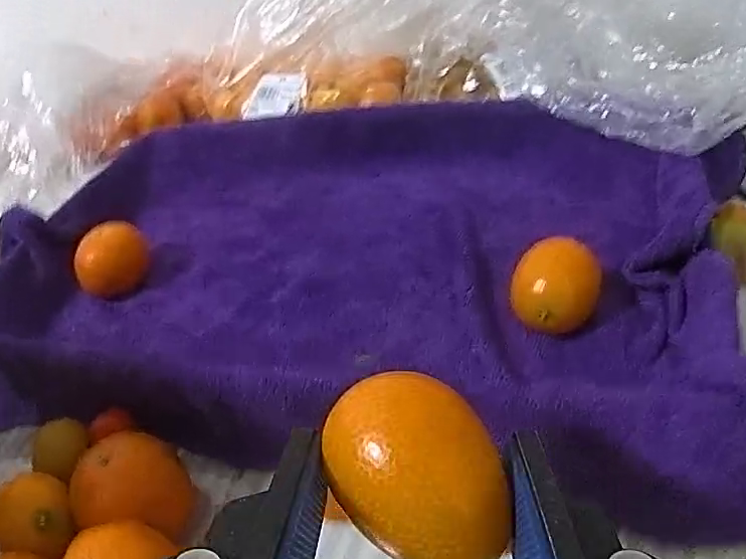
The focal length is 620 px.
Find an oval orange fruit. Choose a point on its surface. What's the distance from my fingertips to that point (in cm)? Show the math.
Where the fingertips would meet: pixel (419, 460), depth: about 12.9 cm
Oval orange fruit: pixel (418, 487), depth: about 10.1 cm
Forward = object depth - fingertip depth = 10.1 - 12.9 = -2.8 cm
Right of the fingertips: about 0.0 cm
Down from the fingertips: about -0.3 cm
Total distance = sqrt(forward^2 + right^2 + down^2) = sqrt((-2.8)^2 + 0.0^2 + (-0.3)^2) = 2.8 cm
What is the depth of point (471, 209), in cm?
29.5
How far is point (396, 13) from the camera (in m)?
0.42
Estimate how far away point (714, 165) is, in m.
0.26
